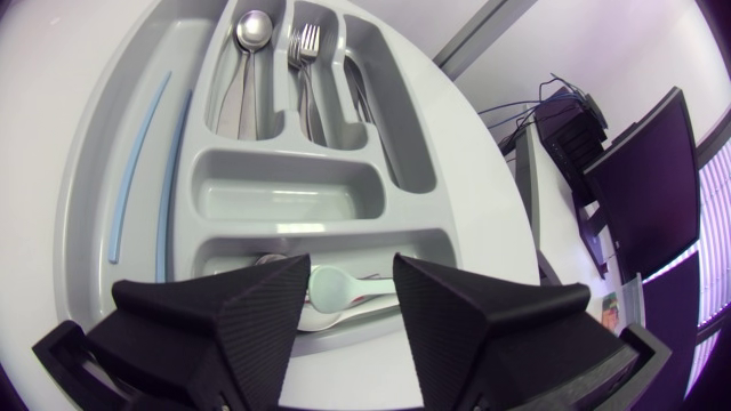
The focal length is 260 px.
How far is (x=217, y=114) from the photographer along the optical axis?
192mm

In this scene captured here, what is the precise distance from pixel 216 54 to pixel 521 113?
1052 millimetres

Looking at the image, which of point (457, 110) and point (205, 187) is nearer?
point (205, 187)

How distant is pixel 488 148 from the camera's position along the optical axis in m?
0.413

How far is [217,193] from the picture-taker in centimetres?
15.6

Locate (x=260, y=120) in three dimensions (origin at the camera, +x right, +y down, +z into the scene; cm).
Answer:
(-8.1, -6.2, 20.8)

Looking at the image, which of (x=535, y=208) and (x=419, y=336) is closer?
(x=419, y=336)

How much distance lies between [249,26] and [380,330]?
31.7 centimetres

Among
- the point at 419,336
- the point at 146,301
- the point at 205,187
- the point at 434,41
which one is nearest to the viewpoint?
the point at 146,301

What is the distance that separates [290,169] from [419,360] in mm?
135

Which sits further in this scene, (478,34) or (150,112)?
(478,34)

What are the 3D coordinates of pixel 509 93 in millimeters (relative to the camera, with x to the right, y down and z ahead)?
(634, -407, 872)

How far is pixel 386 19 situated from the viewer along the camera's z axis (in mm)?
600

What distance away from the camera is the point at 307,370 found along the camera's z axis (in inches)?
5.50

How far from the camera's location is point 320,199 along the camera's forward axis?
0.191 meters

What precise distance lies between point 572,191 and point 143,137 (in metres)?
1.126

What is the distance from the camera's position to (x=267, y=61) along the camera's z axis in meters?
0.237

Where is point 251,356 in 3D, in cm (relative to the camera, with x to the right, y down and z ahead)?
(-3.0, 4.8, 6.0)

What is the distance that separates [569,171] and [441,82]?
652 mm

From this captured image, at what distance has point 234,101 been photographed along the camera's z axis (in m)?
0.204

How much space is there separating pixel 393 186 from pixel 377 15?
618 millimetres

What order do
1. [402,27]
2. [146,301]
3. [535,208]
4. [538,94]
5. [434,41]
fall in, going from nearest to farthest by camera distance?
[146,301]
[535,208]
[402,27]
[434,41]
[538,94]

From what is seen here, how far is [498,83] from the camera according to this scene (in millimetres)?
829
